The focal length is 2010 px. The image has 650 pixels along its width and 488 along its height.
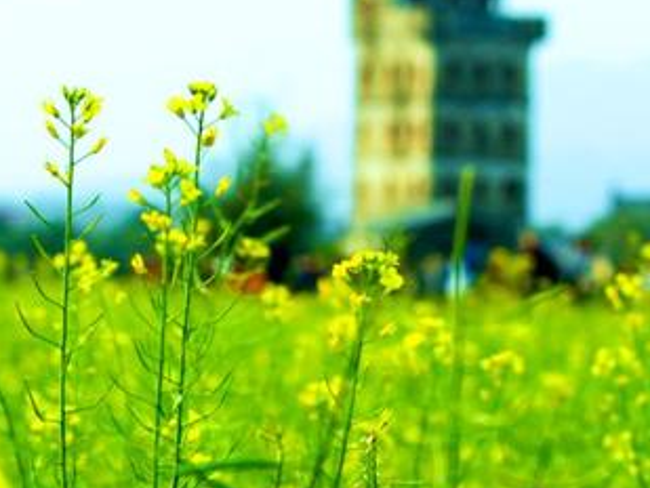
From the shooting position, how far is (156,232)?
290cm

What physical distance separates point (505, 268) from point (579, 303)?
123 inches

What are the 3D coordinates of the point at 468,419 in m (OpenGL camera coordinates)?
(0.18, -0.22, -2.51)

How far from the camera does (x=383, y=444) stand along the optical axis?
3197 millimetres

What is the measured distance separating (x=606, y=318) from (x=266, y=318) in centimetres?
506

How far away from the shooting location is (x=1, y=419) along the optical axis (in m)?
6.11

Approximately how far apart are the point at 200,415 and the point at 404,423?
8.68 ft

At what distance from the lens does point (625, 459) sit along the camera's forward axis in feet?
15.7

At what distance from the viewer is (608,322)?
34.4 feet

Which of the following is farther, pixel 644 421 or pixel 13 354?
pixel 13 354

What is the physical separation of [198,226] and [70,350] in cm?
42

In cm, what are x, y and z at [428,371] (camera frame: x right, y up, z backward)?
(25, -31, -494)

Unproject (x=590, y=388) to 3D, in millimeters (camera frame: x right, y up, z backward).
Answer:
(898, -490, -6861)

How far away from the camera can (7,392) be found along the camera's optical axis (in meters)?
6.72

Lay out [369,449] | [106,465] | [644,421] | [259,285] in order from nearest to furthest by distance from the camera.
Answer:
1. [369,449]
2. [106,465]
3. [644,421]
4. [259,285]

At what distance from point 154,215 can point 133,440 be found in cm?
85

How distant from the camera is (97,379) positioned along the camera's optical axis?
19.0ft

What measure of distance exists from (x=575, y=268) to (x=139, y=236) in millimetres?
29041

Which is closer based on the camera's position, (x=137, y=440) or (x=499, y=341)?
(x=137, y=440)

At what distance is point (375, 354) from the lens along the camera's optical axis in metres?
3.87

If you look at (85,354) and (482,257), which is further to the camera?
(482,257)

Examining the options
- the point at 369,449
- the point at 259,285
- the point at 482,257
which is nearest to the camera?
the point at 369,449

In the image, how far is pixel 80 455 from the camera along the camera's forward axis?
4260 millimetres
